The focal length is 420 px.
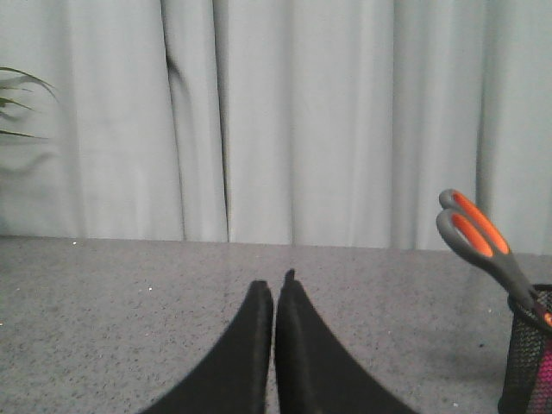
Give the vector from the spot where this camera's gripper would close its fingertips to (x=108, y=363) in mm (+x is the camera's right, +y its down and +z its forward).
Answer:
(-149, 122, 266)

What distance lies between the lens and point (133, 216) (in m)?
0.689

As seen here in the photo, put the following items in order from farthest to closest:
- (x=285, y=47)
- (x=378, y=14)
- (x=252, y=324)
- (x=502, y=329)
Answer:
(x=285, y=47), (x=378, y=14), (x=502, y=329), (x=252, y=324)

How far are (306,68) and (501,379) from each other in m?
0.479

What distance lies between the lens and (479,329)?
451 millimetres

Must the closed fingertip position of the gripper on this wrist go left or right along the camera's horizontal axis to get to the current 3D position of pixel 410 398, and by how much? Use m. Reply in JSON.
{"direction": "right", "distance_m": 0.109}

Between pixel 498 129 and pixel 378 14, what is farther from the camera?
pixel 498 129

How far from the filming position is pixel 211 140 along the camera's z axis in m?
0.646

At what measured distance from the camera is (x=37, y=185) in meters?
0.676

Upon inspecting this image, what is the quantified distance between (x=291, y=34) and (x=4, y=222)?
54.3cm

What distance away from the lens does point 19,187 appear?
2.217 feet

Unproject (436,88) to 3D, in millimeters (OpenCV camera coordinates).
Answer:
(233, -148, 623)

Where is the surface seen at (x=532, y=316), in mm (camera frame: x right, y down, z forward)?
(178, 88, 298)

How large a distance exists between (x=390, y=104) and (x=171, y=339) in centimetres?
44.2

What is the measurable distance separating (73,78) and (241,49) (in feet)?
0.858

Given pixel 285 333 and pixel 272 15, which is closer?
pixel 285 333

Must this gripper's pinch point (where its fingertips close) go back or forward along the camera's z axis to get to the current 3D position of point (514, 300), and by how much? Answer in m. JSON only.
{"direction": "forward", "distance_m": 0.194}

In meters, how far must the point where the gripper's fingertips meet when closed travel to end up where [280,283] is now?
0.440

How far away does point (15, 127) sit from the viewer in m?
0.651

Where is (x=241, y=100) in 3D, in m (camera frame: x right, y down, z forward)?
(-0.052, -0.133, 0.631)

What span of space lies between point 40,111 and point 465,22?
636mm

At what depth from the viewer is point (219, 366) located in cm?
7.2

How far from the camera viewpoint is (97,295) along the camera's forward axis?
1.660 ft

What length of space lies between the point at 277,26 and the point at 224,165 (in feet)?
0.719

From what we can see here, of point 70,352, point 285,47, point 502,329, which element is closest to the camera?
point 70,352

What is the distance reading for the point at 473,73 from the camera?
0.635 metres

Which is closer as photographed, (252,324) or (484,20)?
(252,324)
